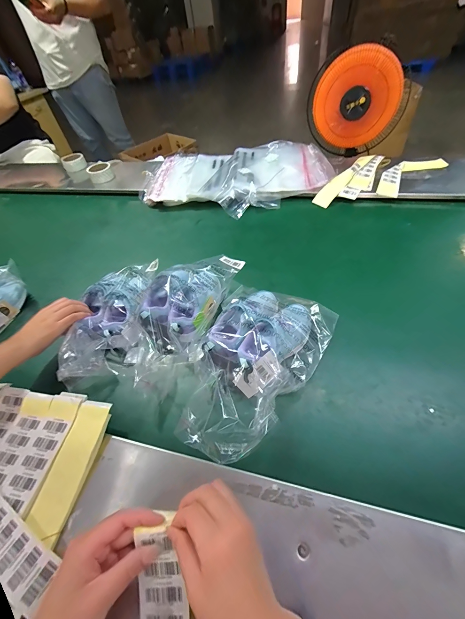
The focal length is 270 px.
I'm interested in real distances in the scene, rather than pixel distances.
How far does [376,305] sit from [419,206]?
371 mm

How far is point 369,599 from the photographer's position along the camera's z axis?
28.7 centimetres

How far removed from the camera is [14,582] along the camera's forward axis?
0.31 metres

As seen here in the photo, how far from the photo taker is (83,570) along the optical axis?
244 mm

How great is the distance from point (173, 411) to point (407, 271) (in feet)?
1.97

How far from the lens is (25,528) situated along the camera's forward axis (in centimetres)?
33.8

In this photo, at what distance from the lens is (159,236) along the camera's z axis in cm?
83.8

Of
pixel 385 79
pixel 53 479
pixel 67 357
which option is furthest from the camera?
pixel 385 79

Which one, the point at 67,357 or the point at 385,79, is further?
the point at 385,79

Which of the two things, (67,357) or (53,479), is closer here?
(53,479)

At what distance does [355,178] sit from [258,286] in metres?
0.49

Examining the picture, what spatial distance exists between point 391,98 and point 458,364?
0.86 meters

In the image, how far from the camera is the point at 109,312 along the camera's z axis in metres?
0.54

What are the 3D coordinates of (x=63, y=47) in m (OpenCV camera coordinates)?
(-0.850, -1.320, 1.338)

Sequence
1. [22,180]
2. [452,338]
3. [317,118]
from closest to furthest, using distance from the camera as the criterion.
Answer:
[452,338] → [317,118] → [22,180]

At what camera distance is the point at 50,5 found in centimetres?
121.6

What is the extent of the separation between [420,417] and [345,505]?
0.18m

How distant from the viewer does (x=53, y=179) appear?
1.39m

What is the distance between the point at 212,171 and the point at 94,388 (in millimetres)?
777

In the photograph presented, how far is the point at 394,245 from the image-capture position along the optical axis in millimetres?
680

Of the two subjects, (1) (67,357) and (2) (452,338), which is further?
(2) (452,338)

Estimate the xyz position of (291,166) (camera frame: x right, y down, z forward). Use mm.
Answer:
(190, -462, 857)

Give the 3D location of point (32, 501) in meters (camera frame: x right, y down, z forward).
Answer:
(-0.270, 0.260, 0.359)
